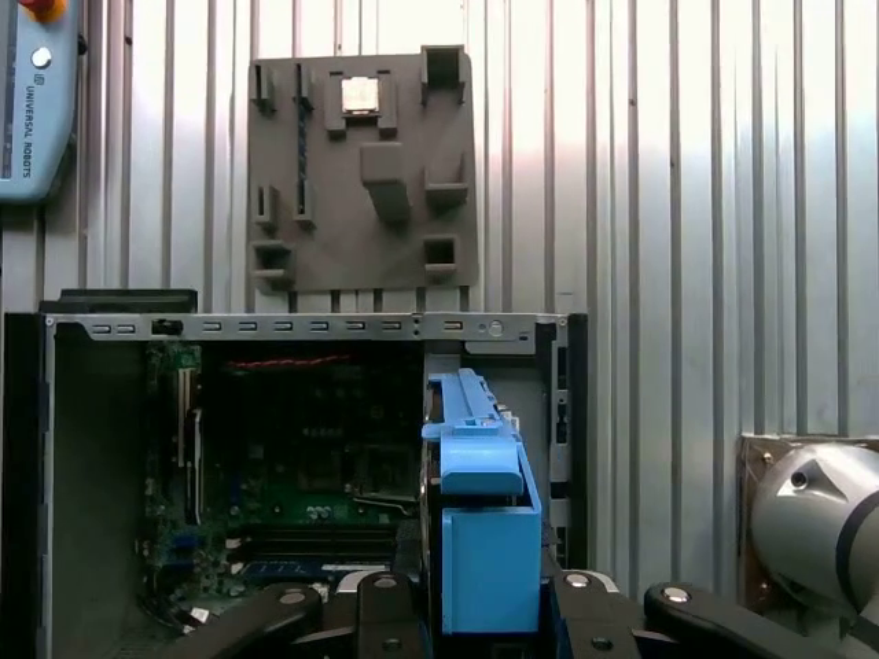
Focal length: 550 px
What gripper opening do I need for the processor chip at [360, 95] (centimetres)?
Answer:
around 3.2cm
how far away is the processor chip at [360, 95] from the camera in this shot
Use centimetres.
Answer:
around 49.1cm
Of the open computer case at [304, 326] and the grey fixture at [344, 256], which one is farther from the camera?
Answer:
the grey fixture
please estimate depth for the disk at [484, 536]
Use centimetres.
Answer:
around 11.1cm
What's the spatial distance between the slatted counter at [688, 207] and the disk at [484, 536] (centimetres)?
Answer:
around 49.0cm
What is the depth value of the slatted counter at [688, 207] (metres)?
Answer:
around 0.513m
